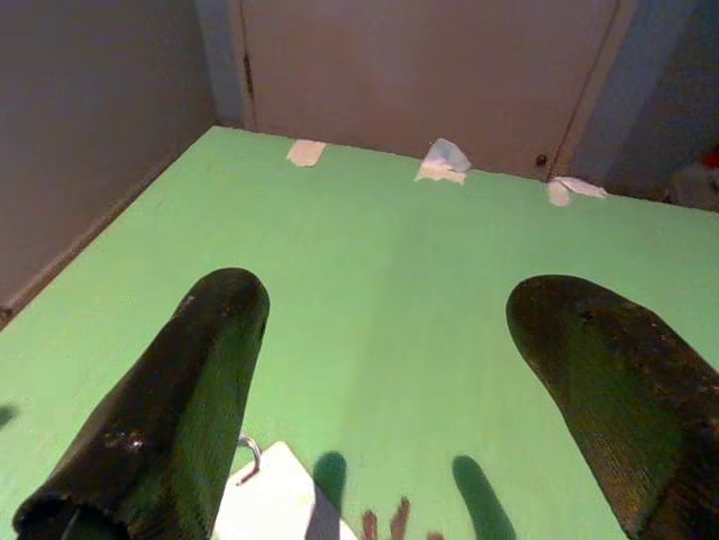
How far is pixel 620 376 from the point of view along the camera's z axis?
70 mm

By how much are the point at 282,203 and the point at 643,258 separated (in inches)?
11.93

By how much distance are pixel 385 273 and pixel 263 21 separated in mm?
972

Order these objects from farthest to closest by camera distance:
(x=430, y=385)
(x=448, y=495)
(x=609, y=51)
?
(x=609, y=51)
(x=430, y=385)
(x=448, y=495)

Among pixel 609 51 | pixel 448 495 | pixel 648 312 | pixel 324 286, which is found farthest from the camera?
pixel 609 51

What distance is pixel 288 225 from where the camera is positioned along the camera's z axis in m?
0.383

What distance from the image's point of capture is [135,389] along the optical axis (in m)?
0.062

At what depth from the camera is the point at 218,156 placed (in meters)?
0.457

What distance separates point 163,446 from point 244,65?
4.153 ft

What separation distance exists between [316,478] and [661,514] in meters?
0.199

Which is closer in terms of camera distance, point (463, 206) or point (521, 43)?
point (463, 206)

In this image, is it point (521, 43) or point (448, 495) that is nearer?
point (448, 495)

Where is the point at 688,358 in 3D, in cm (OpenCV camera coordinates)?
(4.9, 1.4, 6.7)

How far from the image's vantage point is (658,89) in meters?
0.932

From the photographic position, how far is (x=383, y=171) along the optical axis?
1.459ft

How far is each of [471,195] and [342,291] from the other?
0.170 meters

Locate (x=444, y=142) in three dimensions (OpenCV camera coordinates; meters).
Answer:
(0.083, -0.117, 0.434)

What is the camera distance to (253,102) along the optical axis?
124.2cm

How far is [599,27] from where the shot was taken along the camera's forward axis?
2.945 feet

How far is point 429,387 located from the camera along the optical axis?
0.275 m

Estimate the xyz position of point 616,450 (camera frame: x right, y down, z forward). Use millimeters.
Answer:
(42, 30, 73)

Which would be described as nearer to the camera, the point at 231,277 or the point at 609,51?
the point at 231,277

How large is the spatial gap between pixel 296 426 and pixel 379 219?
0.194 meters
